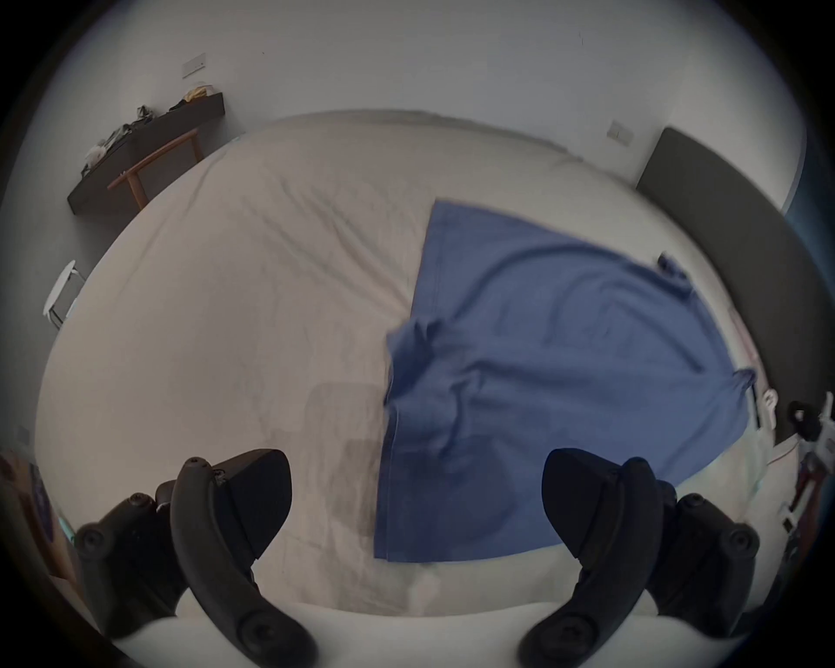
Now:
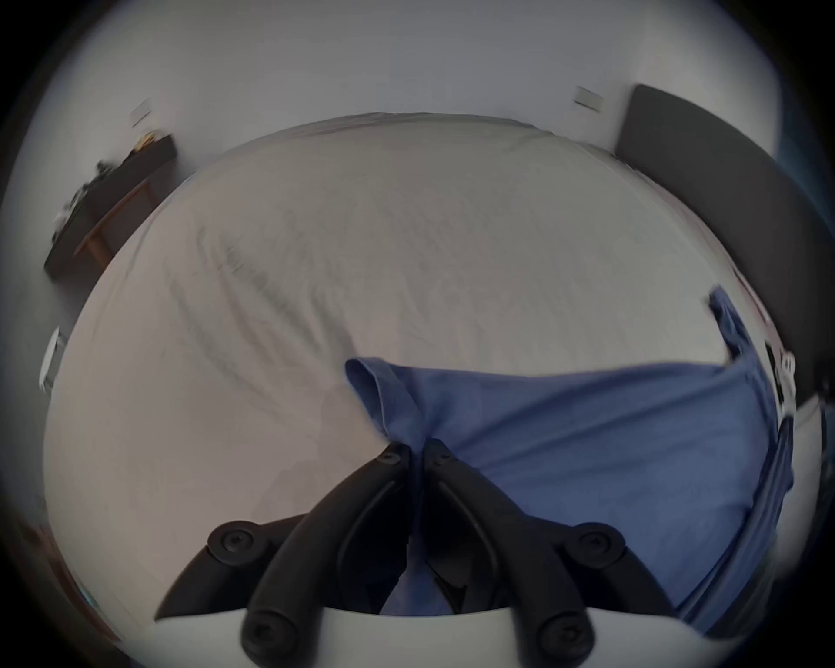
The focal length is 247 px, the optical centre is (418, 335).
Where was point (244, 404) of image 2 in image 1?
[369, 306]
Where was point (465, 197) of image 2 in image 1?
[514, 205]
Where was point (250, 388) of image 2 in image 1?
[374, 296]
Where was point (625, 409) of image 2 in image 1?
[612, 359]
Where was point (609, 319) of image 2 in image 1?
[605, 305]
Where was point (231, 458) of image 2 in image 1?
[356, 341]
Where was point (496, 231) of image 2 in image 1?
[536, 234]
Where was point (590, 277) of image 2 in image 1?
[596, 277]
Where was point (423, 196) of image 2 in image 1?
[484, 198]
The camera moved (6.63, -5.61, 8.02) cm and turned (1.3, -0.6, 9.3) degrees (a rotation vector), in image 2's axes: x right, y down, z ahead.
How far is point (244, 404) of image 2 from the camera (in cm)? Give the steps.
Same point in image 1: (369, 306)
Lens distortion: too large to triangulate
Depth by eye ≈ 12.6 cm
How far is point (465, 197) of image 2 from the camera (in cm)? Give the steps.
Same point in image 1: (514, 205)
Lens distortion: too large to triangulate
Depth by eye ≈ 26.5 cm
